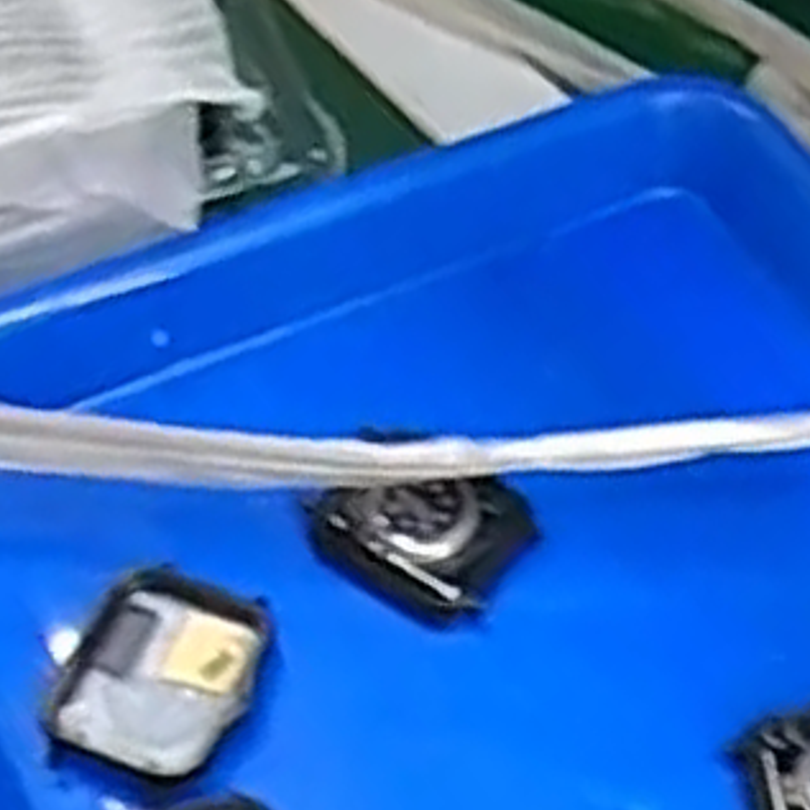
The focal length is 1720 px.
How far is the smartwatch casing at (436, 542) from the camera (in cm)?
37.6
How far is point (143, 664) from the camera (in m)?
0.353
